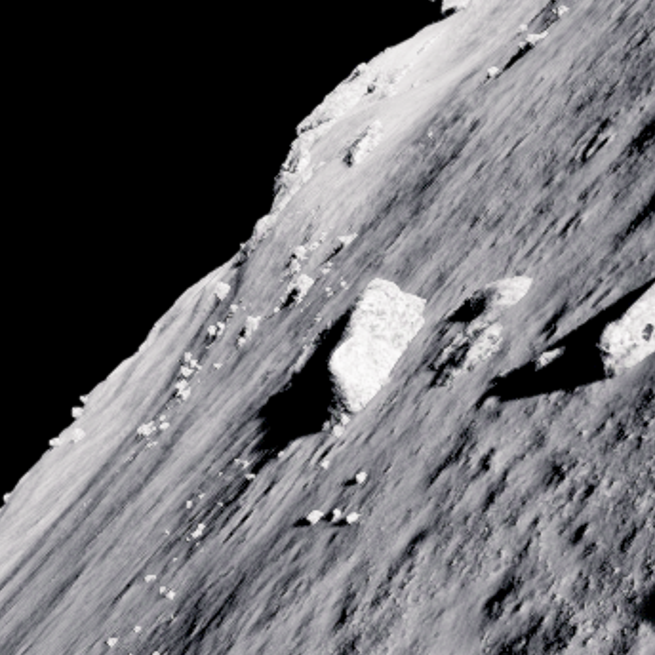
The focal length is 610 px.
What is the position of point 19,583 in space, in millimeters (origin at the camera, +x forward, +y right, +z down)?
(48896, -27833, 23053)

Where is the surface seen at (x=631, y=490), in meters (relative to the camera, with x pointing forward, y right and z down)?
(7.85, 3.69, 2.07)

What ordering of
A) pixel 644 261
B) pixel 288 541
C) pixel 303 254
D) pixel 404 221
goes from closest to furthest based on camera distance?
pixel 644 261 < pixel 288 541 < pixel 404 221 < pixel 303 254

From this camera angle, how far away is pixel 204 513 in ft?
73.1

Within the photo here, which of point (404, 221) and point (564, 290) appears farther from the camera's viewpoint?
point (404, 221)

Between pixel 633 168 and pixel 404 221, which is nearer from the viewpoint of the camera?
pixel 633 168

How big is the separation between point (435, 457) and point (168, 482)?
2578 cm

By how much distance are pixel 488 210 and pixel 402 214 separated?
18.8m

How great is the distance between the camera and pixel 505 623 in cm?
732

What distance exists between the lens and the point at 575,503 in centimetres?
835

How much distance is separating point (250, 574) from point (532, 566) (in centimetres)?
821

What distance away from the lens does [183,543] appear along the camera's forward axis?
68.6 feet

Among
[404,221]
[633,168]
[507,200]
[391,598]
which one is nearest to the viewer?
[391,598]

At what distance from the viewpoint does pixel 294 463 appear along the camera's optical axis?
18883 millimetres

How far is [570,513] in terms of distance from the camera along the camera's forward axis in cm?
826

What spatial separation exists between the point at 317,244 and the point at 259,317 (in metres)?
11.4

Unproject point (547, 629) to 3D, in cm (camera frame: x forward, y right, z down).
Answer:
(682, 248, 345)

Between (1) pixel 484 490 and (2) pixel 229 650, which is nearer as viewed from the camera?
(1) pixel 484 490

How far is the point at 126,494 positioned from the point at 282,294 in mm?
31745

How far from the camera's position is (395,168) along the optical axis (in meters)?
73.8

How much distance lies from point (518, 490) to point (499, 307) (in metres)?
7.67

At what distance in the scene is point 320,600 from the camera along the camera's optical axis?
10690mm

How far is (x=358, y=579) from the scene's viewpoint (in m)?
10.4
